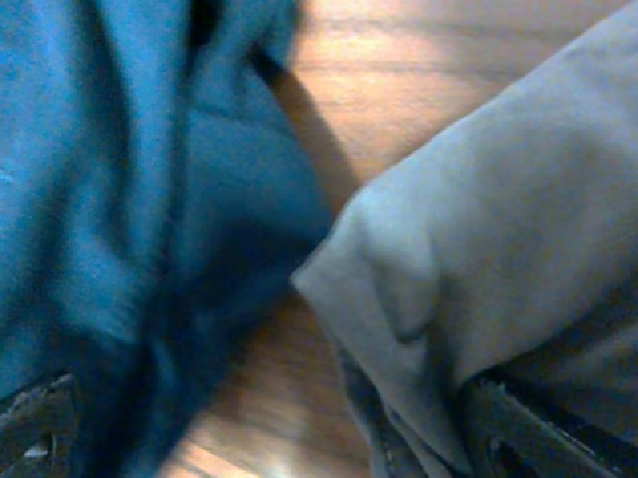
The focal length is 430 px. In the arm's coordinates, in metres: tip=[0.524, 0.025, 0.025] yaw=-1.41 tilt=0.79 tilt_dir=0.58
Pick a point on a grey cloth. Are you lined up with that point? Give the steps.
Grey cloth: pixel (500, 259)
Where the gripper would land if it went straight down: (306, 382)
Offset right in the image ≈ 0.050 m
Offset up in the image ≈ 0.028 m
Image right, in the arm's axes = (cos(yaw), sin(yaw)) = (cos(-1.41), sin(-1.41)) = (0.160, -0.987)
Image up, in the arm's axes = (-sin(yaw), cos(yaw)) = (0.987, 0.160)
Move = offset right · image right + offset up · image up = 0.050 · (0.160, -0.987) + 0.028 · (0.987, 0.160) = (0.036, -0.045) m
New position = tip + move = (0.524, 0.025) + (0.036, -0.045) = (0.560, -0.020) m
Distance to move = √(0.036² + (-0.045)²) = 0.058 m
Lined up (within 0.02 m)? 0.058 ≥ 0.02, so no
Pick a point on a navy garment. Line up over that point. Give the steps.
Navy garment: pixel (84, 211)
Where the gripper would land if it went straight down: (306, 382)
Offset right in the image ≈ -0.043 m
Offset up in the image ≈ 0.041 m
Image right, in the arm's axes = (cos(yaw), sin(yaw)) = (cos(-1.41), sin(-1.41)) = (0.160, -0.987)
Image up, in the arm's axes = (-sin(yaw), cos(yaw)) = (0.987, 0.160)
Move = offset right · image right + offset up · image up = -0.043 · (0.160, -0.987) + 0.041 · (0.987, 0.160) = (0.034, 0.049) m
New position = tip + move = (0.524, 0.025) + (0.034, 0.049) = (0.558, 0.074) m
Distance to move = √(0.034² + 0.049²) = 0.060 m
Already lined up (within 0.02 m)? 0.060 ≥ 0.02, so no
